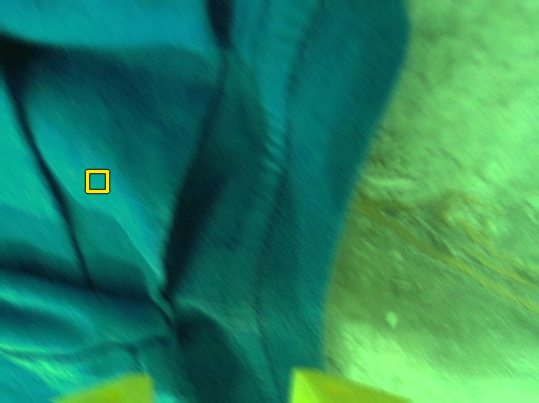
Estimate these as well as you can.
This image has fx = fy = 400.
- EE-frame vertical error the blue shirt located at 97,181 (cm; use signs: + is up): 4.7
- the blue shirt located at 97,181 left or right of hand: left
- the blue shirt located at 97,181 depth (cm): 8.7
